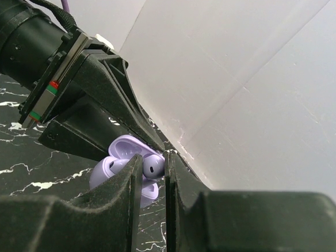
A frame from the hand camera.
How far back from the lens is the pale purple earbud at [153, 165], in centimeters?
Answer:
14.7 centimeters
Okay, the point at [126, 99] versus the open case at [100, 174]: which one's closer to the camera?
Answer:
the open case at [100, 174]
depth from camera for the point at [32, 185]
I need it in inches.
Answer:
12.6 inches
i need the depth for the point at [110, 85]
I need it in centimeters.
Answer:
14.9 centimeters
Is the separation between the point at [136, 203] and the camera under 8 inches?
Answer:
yes
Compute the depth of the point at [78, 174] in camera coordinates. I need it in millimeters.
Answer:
379 millimeters
